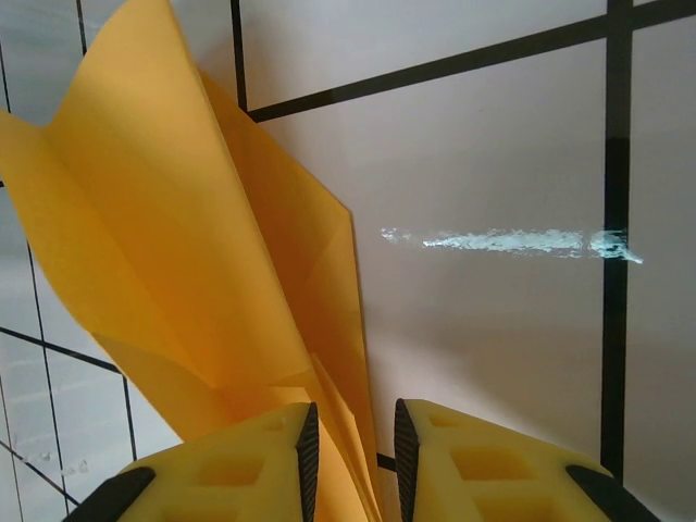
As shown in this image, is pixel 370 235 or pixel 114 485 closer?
pixel 114 485

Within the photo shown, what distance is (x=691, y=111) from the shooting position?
0.07 meters

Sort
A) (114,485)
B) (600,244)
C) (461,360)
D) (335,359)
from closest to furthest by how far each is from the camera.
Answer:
(114,485) < (600,244) < (461,360) < (335,359)

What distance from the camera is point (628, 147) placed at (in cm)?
7.7

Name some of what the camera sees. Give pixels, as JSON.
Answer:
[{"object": "plane", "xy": [163, 218]}]

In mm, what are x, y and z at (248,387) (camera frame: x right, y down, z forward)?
(-30, 37, 129)

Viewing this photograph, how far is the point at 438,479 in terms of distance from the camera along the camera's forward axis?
61 mm

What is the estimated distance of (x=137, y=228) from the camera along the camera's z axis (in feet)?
0.45

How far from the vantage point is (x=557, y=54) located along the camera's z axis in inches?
3.23

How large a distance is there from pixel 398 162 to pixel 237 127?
0.06 metres

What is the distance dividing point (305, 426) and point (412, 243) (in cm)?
4.9

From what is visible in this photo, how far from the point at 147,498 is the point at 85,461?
0.802 feet

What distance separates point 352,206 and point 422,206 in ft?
0.07

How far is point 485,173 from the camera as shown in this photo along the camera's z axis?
0.09 metres

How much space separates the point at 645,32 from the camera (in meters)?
0.07

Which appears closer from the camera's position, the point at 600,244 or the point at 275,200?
the point at 600,244

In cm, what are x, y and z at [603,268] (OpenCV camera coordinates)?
(4.9, 0.0, 8.2)

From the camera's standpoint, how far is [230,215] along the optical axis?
0.12 m
